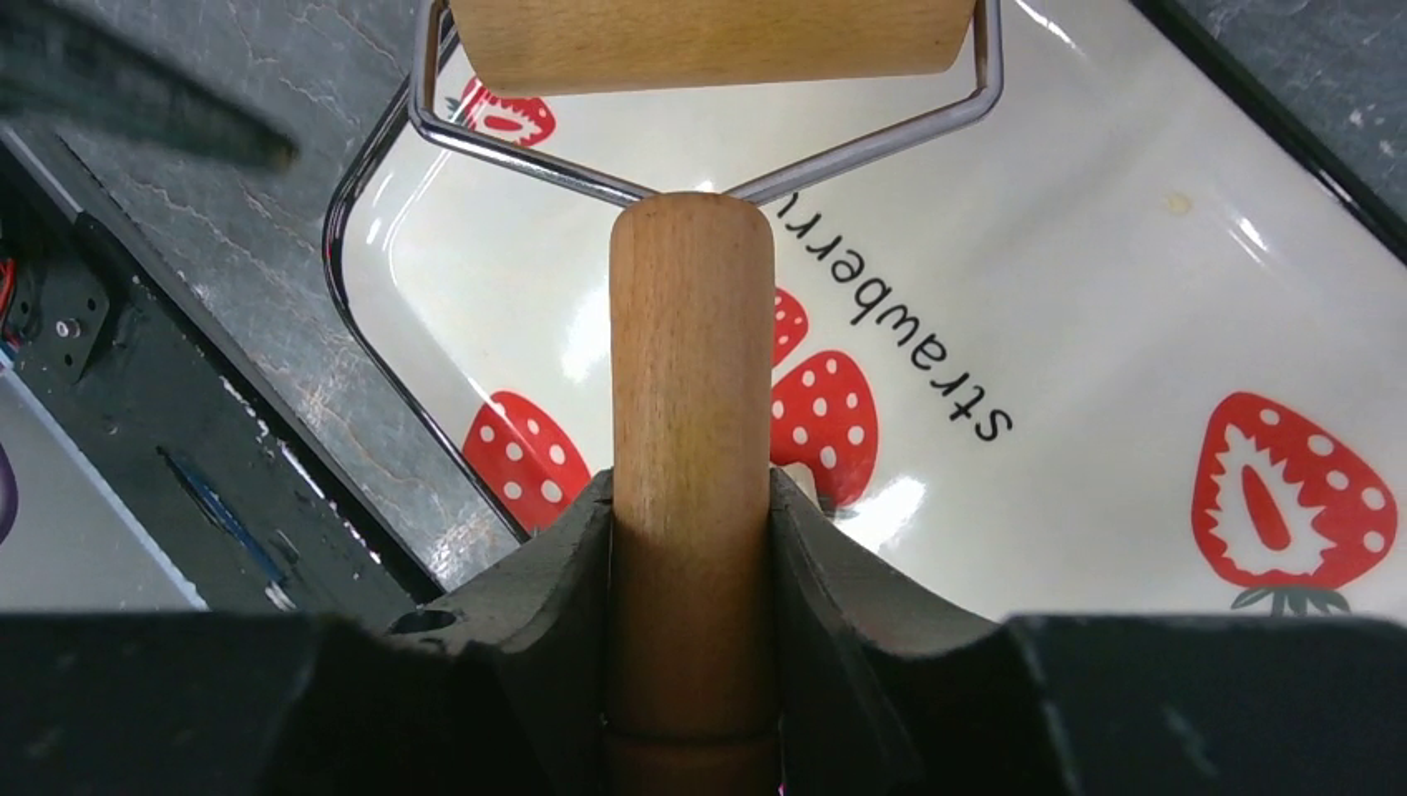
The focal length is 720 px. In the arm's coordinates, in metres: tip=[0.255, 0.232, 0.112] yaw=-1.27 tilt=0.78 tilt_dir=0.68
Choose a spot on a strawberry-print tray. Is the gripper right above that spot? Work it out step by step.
Strawberry-print tray: pixel (1092, 340)
Where the gripper would land: (802, 402)
Offset right in the picture ≈ 0.086 m
Offset up in the picture ≈ 0.024 m
Picture right, in the arm's axes = (cos(yaw), sin(yaw)) = (cos(-1.27), sin(-1.27)) = (0.296, -0.955)
Picture up, in the arm's axes = (-sin(yaw), cos(yaw)) = (0.955, 0.296)
Move = offset right * picture right + offset up * picture up = 0.086 * (0.296, -0.955) + 0.024 * (0.955, 0.296) = (0.048, -0.075) m
Goal = tip + move = (0.255, 0.232) + (0.048, -0.075) = (0.303, 0.157) m
Length of the move = sqrt(0.048^2 + (-0.075)^2) = 0.089 m
Lined up (within 0.02 m)? 0.089 >= 0.02, so no
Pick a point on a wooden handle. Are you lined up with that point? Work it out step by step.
Wooden handle: pixel (691, 679)
Where the gripper would land: (802, 402)
Offset right in the picture ≈ 0.016 m (measured parallel to the ground, though from here the point appears left of the landing spot)
Offset up in the picture ≈ -0.015 m
Picture right, in the arm's axes = (cos(yaw), sin(yaw)) = (cos(-1.27), sin(-1.27)) = (0.296, -0.955)
Picture up, in the arm's axes = (-sin(yaw), cos(yaw)) = (0.955, 0.296)
Move = offset right * picture right + offset up * picture up = 0.016 * (0.296, -0.955) + (-0.015) * (0.955, 0.296) = (-0.010, -0.020) m
Goal = tip + move = (0.255, 0.232) + (-0.010, -0.020) = (0.245, 0.212) m
Length of the move = sqrt((-0.010)^2 + (-0.020)^2) = 0.022 m
Lined up (within 0.02 m)? 0.022 >= 0.02, so no
